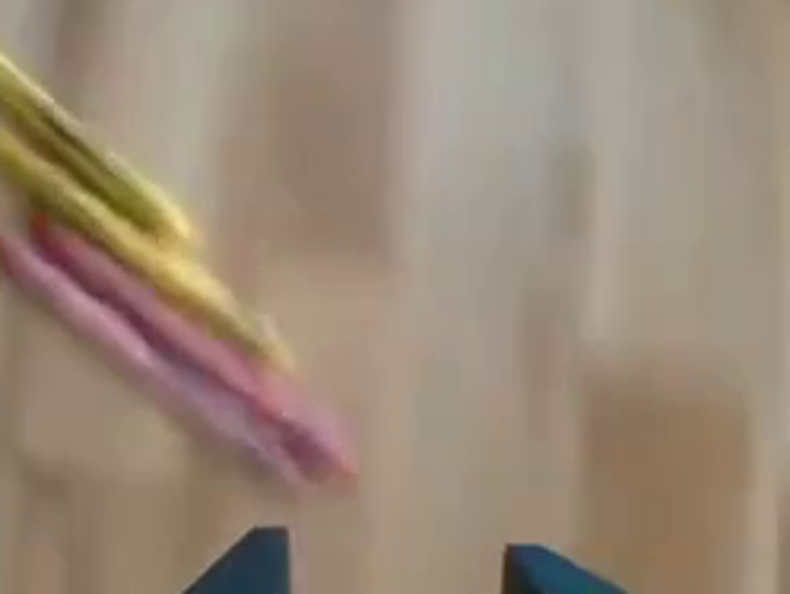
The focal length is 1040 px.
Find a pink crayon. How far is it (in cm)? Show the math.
Pixel: (191, 344)
Opposite edges: (36, 216), (354, 469)
Size in the image = √((354 − 36)² + (469 − 216)²) = 406 px
True size ≈ 9.3 cm
Distance from the camera = focal length × true size / size in the image = 1040 × 9.3 / 406 = 23.8 cm
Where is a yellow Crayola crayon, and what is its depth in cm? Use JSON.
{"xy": [169, 271], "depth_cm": 23.4}
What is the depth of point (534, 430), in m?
0.229
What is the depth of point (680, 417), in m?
0.229
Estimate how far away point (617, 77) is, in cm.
24.2
